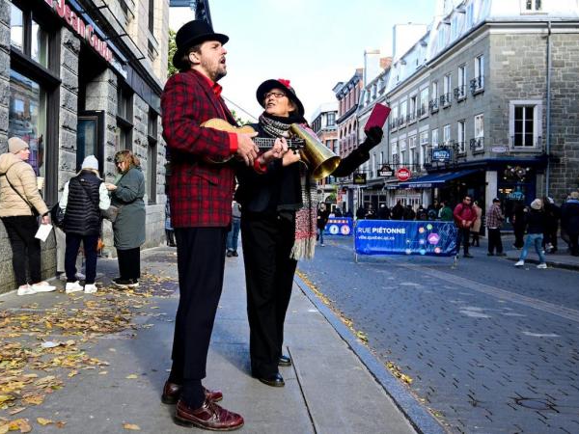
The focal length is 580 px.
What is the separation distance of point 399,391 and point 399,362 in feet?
4.28

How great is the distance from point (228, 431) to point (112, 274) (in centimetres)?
683

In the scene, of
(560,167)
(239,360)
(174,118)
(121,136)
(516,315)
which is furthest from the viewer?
(560,167)

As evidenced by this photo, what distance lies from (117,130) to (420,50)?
31.9m

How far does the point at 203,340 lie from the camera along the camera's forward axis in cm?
301

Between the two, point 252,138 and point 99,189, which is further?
point 99,189

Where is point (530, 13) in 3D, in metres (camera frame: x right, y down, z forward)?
(12.29, -10.37, 29.75)

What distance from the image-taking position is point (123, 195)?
7.86 metres

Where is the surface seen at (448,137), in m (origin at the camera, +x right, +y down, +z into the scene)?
(9.48, -4.76, 34.76)

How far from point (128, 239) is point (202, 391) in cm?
522

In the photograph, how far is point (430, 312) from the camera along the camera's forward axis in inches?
292

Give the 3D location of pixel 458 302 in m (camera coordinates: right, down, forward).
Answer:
(2.44, 1.23, 8.38)

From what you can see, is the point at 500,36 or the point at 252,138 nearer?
the point at 252,138

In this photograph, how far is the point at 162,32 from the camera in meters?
18.7

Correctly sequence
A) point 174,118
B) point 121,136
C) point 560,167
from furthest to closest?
point 560,167 → point 121,136 → point 174,118

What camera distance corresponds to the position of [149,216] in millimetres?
15848

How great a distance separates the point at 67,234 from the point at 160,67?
1261 centimetres

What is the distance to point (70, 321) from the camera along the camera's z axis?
5.38 meters

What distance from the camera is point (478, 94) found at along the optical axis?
3078cm

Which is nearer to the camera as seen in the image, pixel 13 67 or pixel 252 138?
pixel 252 138

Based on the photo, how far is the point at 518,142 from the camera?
96.9 feet

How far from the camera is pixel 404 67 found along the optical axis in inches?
1764

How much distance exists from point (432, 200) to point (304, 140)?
113 feet
